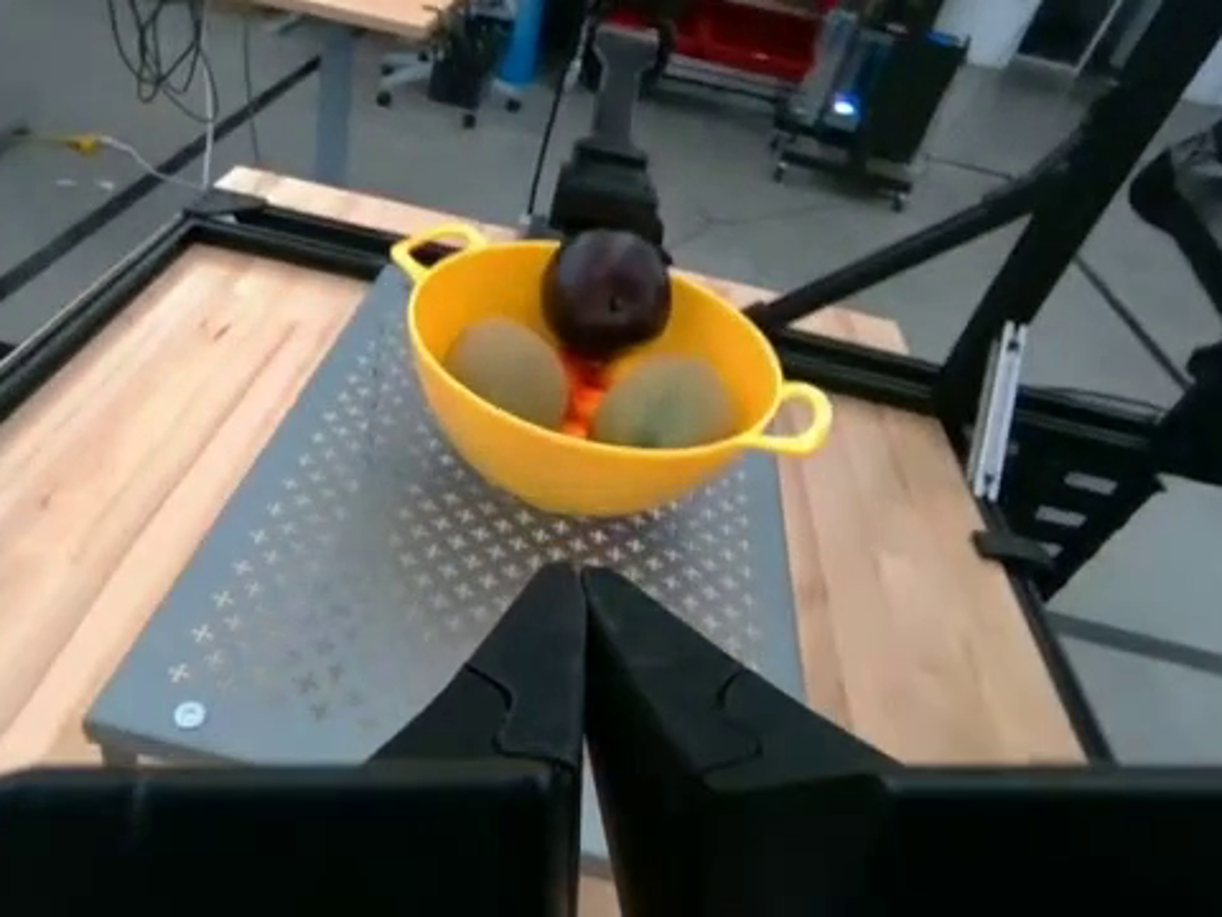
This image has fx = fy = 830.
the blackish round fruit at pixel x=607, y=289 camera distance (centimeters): 34.9
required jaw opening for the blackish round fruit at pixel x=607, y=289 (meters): 0.055
